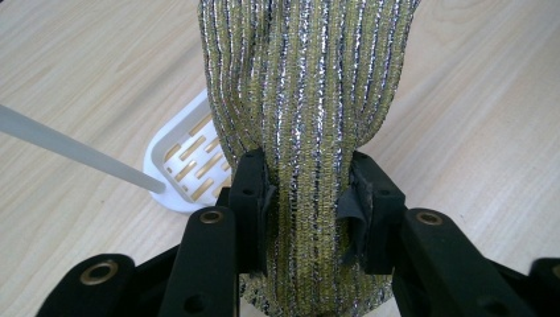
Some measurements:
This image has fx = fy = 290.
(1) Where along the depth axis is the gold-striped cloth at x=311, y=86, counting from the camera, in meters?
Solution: 0.088 m
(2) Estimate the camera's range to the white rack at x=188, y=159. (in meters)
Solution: 0.190 m
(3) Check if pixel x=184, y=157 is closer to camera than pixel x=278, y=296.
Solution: no
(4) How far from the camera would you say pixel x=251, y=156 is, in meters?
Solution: 0.096 m
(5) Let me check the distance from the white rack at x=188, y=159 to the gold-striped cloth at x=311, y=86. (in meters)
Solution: 0.126 m
